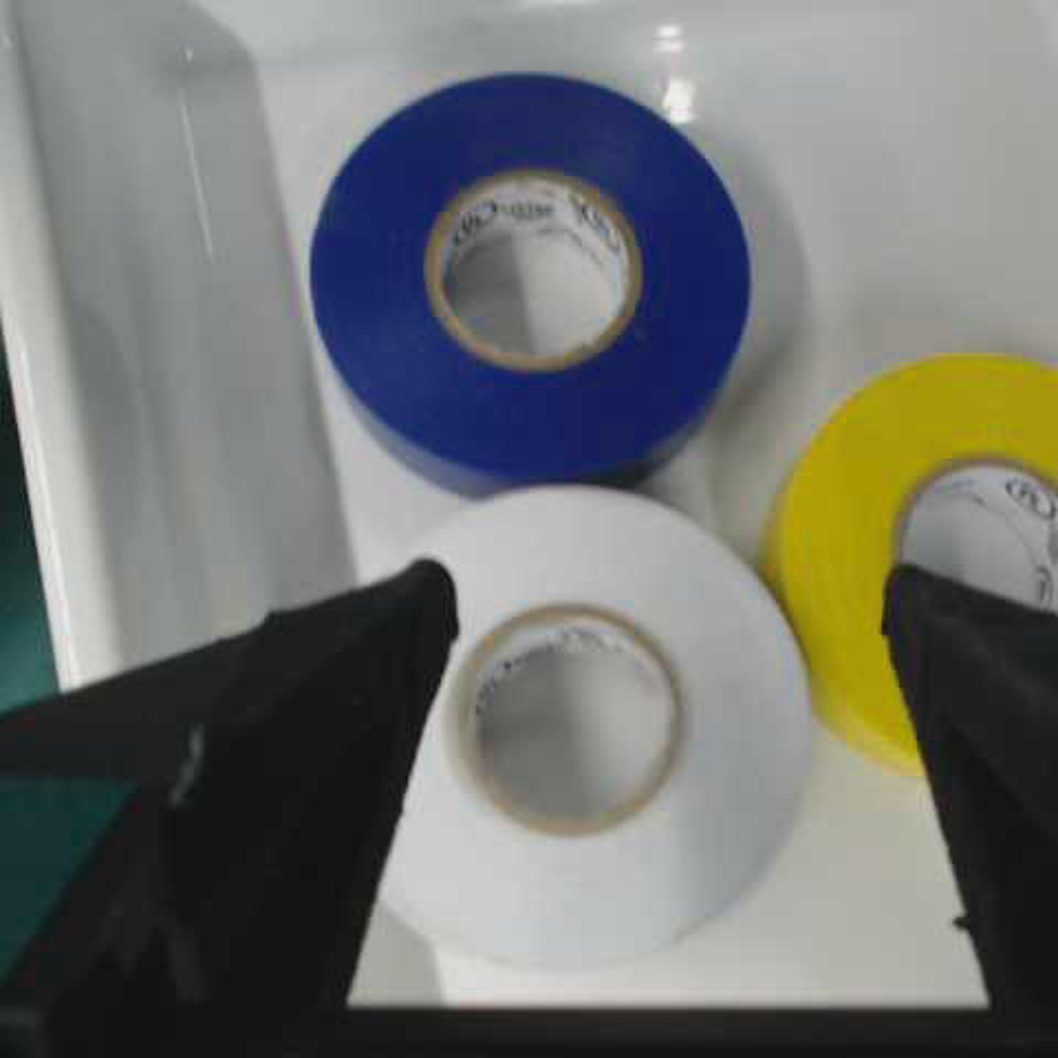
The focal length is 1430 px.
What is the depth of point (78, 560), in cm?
19.8
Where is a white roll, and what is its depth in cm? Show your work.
Location: (728, 750)
Opposite edges: (581, 969), (628, 495)
Span in pixels = sqrt((628 - 581)^2 + (969 - 495)^2) = 476 px
True span ≈ 7.4 cm
Depth = focal length * true span / span in pixels = 1430 * 7.4 / 476 = 22.2 cm
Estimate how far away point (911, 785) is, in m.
0.249
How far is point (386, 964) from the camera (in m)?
0.231
